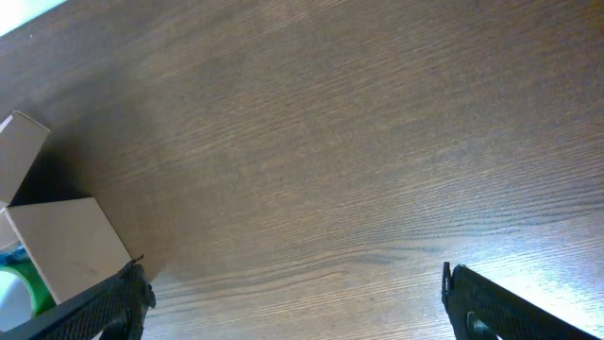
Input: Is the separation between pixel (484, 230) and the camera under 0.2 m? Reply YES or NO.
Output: NO
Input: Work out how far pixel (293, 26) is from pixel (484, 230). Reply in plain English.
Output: Just about 0.289 m.
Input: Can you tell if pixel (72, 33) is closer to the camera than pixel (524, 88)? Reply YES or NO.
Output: NO
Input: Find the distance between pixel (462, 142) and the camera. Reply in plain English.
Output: Roughly 0.302 m from the viewpoint.
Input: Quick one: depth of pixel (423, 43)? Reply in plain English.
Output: Looks like 0.307 m.
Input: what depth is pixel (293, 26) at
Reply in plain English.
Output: 0.333 m from the camera.
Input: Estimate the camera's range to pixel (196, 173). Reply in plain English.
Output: Approximately 0.364 m.
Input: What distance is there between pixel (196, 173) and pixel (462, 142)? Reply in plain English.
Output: About 0.293 m apart.
